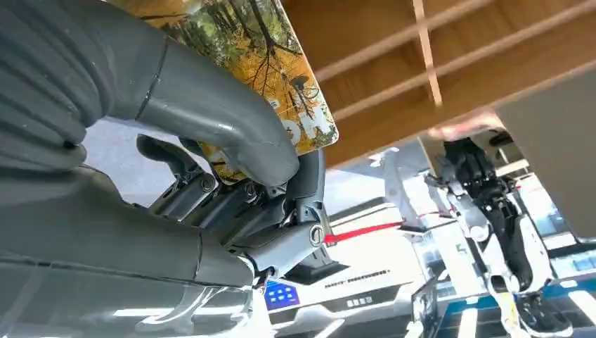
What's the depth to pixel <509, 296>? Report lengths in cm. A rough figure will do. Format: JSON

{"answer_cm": 167}

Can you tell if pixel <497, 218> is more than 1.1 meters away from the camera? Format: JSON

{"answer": true}

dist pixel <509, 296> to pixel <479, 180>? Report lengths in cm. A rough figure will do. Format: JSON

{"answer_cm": 67}

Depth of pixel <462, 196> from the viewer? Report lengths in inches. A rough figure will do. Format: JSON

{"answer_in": 71}

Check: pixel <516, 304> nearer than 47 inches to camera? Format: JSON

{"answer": false}

